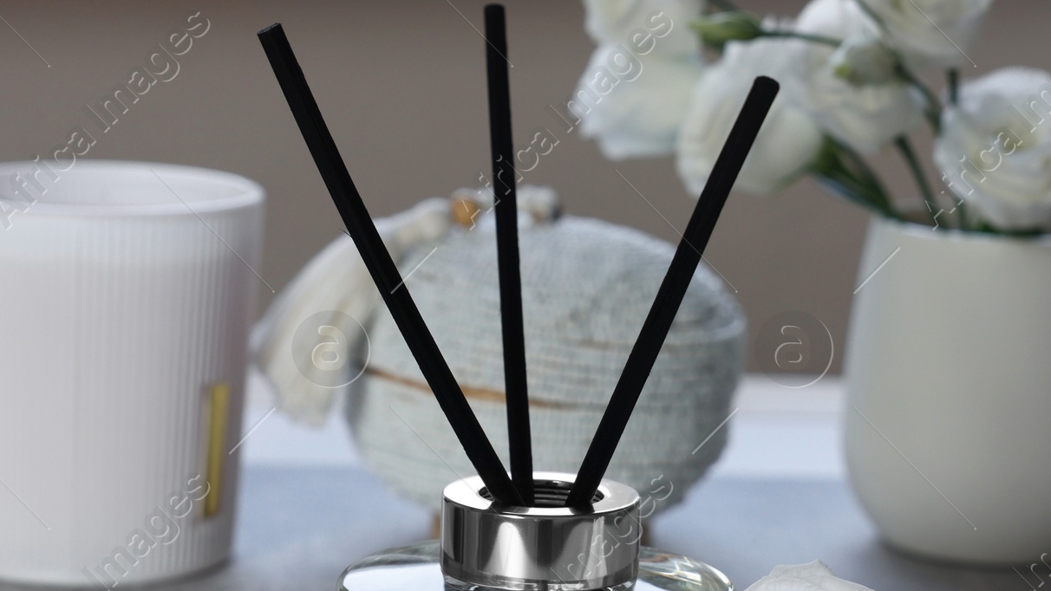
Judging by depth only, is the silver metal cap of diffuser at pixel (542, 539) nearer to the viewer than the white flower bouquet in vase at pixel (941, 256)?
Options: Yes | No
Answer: Yes
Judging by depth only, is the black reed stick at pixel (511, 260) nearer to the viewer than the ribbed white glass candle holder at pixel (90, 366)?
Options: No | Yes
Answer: Yes
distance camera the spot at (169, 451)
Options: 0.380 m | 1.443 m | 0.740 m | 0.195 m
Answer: 0.740 m
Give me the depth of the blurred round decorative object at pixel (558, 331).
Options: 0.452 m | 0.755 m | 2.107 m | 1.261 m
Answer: 0.755 m
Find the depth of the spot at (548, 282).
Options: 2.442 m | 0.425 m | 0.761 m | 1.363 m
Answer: 0.761 m
